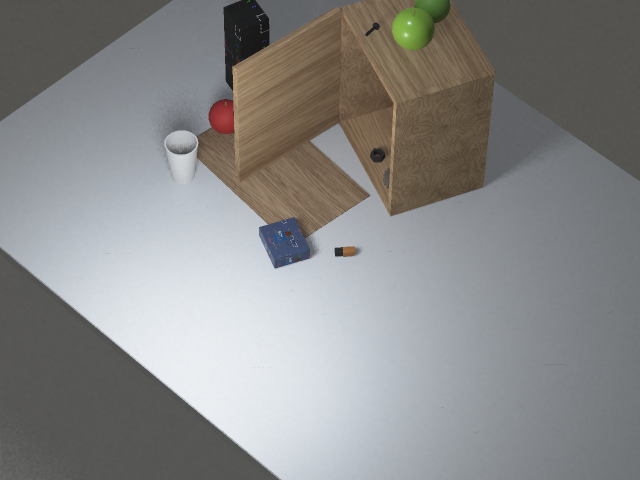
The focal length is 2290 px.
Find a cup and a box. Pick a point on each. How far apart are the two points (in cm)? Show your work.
Cup: at (181, 155), depth ≈ 448.7 cm
Box: at (284, 242), depth ≈ 443.9 cm
Difference across the image ≈ 26.4 cm
Depth difference = 448.7 − 443.9 = 4.8 cm
Straight-line distance = √(difference across the image² + depth difference²) = √(26.4² + 4.8²) = 26.8 cm
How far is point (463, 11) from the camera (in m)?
5.981
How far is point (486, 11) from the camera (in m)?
5.982
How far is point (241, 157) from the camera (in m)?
4.511
